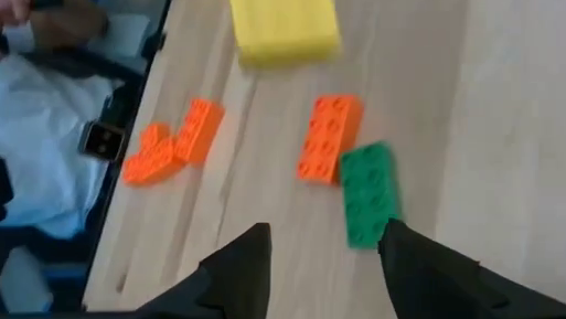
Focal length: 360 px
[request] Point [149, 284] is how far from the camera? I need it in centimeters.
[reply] 36.9 cm
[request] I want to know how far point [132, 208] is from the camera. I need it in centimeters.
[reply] 43.6 cm
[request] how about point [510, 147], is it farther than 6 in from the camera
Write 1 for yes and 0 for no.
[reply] 1
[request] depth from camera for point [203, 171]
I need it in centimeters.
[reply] 36.5 cm
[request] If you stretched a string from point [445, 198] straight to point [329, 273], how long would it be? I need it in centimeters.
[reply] 9.1 cm
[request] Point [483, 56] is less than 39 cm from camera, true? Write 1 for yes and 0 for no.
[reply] 1
